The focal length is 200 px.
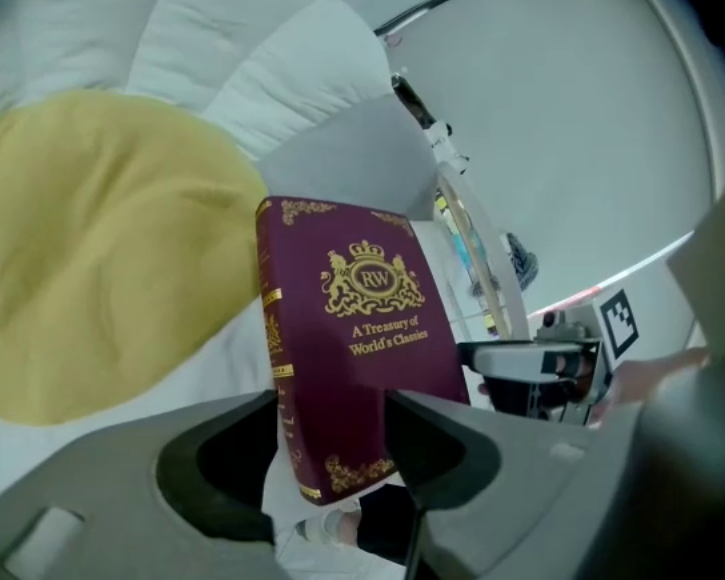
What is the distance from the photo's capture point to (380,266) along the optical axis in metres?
0.15

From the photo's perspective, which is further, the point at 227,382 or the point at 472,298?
the point at 472,298

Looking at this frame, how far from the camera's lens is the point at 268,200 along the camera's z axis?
13.5 centimetres

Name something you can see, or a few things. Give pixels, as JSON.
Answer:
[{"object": "book", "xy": [355, 344]}]

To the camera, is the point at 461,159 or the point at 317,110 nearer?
the point at 317,110

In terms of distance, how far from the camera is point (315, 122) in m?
0.28

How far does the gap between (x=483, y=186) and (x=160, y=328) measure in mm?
1203

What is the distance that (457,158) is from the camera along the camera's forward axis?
70.1 centimetres

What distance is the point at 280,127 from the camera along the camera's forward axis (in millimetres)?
264

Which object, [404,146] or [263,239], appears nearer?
[263,239]

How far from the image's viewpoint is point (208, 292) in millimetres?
144

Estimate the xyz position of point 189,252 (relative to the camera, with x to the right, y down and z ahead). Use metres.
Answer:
(-0.148, -0.034, 0.136)

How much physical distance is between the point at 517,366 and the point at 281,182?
1.243 ft

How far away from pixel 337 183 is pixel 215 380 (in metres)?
0.32

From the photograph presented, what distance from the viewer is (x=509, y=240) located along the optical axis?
2.904 feet

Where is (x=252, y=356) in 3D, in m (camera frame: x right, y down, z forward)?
(-0.094, 0.057, 0.152)

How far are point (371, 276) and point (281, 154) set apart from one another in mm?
287

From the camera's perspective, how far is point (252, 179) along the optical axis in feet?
0.75
